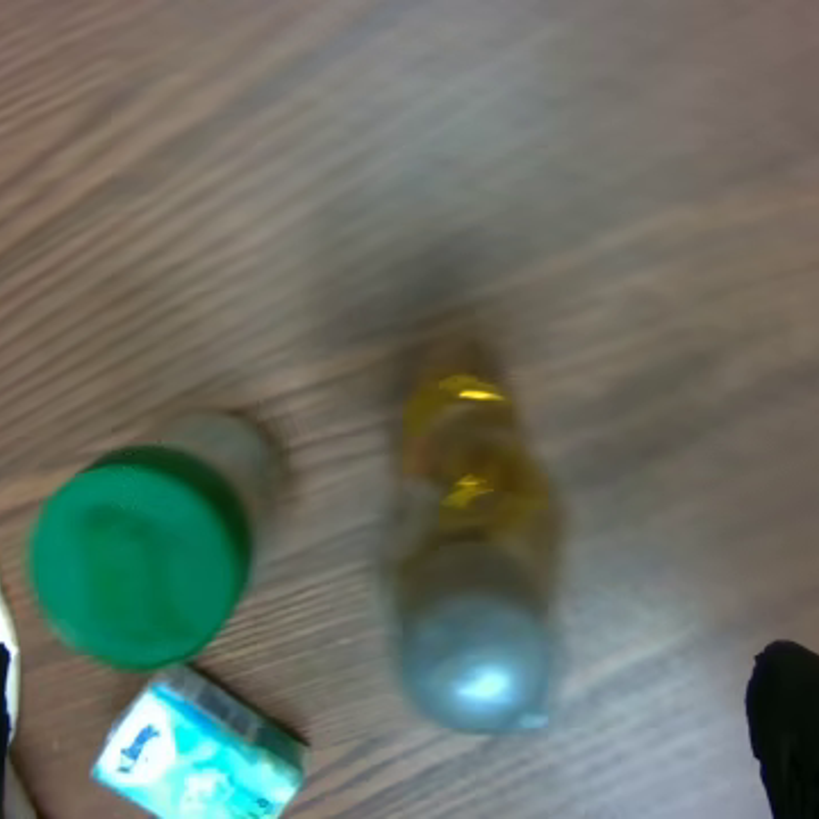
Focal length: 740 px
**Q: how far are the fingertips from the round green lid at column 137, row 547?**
145 millimeters

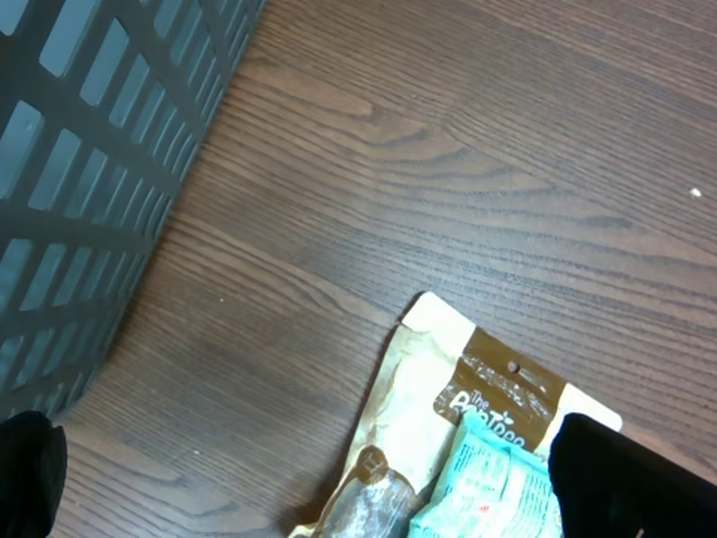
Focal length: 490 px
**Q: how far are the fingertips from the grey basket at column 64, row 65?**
125 millimeters

